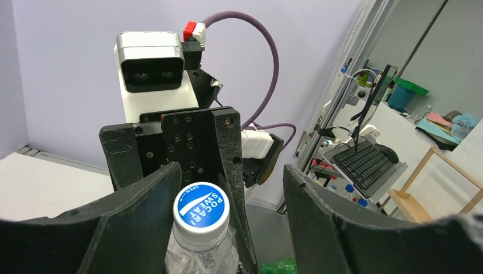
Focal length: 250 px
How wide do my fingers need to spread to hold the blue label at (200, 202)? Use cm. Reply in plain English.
The blue label at (200, 202) is roughly 2.4 centimeters across.
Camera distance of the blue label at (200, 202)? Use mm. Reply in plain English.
The depth of the blue label at (200, 202) is 127 millimeters.
